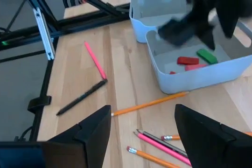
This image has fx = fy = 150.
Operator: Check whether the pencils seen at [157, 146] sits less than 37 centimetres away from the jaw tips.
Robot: yes
